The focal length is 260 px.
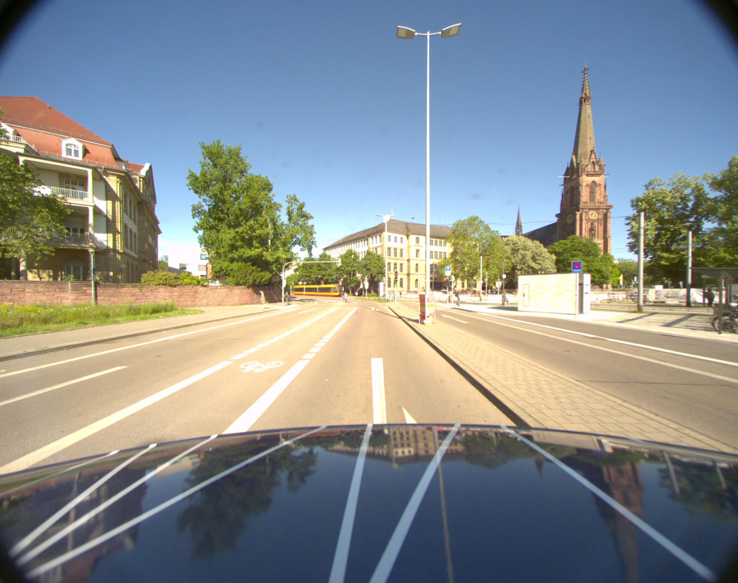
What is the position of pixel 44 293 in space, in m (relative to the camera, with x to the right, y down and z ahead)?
(-23.26, -0.06, 18.51)

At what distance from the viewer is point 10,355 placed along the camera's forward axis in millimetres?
7207

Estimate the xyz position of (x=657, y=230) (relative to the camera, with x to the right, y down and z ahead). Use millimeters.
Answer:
(45715, -10234, 41322)

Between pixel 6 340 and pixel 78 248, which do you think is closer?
pixel 6 340

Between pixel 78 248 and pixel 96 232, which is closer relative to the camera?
pixel 78 248

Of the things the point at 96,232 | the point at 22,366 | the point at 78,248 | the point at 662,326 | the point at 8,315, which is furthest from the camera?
the point at 96,232

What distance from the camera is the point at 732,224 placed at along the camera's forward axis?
33.2 m

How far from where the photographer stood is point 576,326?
12.3 metres

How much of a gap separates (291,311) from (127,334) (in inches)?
501

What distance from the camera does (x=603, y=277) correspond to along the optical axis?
7557cm

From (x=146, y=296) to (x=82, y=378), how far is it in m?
21.6

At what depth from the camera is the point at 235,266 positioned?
102 feet

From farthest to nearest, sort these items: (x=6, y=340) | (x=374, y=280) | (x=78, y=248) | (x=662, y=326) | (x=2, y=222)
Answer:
(x=374, y=280), (x=78, y=248), (x=2, y=222), (x=662, y=326), (x=6, y=340)

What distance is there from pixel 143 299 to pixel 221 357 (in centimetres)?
2187

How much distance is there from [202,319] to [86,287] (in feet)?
39.1

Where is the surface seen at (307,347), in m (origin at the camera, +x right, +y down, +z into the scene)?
(-1.97, 1.66, 8.10)

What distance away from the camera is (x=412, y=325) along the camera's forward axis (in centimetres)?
1145

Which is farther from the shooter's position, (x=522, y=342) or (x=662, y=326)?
(x=662, y=326)

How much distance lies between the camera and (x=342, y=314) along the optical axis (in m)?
18.9

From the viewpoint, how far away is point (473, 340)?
8604 millimetres

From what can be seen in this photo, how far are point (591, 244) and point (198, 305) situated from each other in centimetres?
10042

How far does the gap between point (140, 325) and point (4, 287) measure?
45.7ft

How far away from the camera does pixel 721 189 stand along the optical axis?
38367 mm
